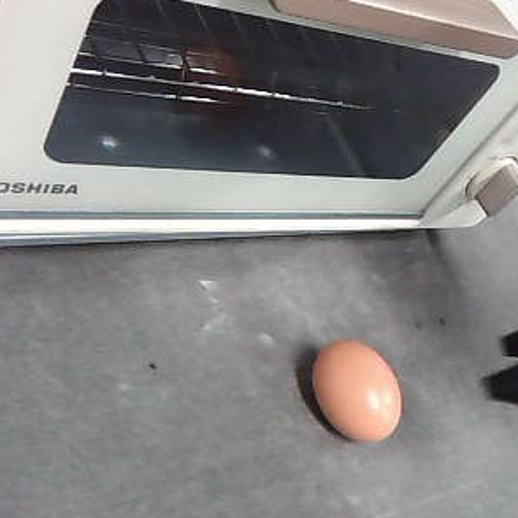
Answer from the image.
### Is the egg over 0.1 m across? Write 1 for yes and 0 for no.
0

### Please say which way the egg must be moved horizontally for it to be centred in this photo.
left

